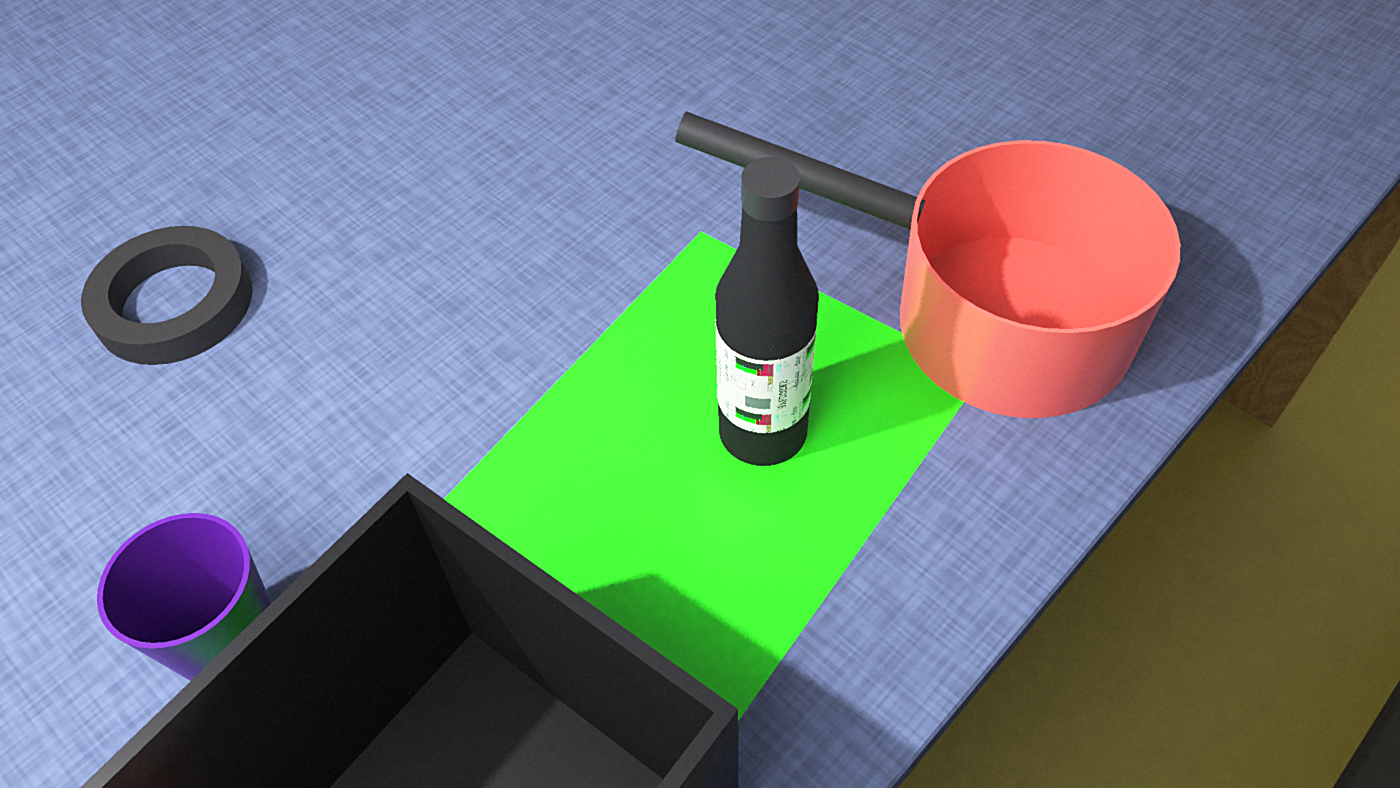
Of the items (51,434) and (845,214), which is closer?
(51,434)

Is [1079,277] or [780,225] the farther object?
[1079,277]

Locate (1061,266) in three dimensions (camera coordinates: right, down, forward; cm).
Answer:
(26.6, -9.4, 85.0)

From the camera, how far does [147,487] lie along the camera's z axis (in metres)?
0.766

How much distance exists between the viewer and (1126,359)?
29.79 inches

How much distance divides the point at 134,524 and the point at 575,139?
1.456ft

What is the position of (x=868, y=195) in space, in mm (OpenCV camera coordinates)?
(112, -132, 767)

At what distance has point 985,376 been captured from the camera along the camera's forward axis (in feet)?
2.474

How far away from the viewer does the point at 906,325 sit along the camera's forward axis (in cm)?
80.5

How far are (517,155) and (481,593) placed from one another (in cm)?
44.9

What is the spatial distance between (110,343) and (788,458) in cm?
48.4

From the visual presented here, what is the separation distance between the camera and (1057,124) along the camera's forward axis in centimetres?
94.6

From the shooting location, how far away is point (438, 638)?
0.663 metres

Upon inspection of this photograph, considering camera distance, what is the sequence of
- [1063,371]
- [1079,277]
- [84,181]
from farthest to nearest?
[84,181]
[1079,277]
[1063,371]

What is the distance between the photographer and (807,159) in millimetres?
773

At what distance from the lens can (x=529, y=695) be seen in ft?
2.203

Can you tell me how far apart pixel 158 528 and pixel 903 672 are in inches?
16.92

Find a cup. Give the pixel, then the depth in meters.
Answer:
(181,591), 0.675 meters
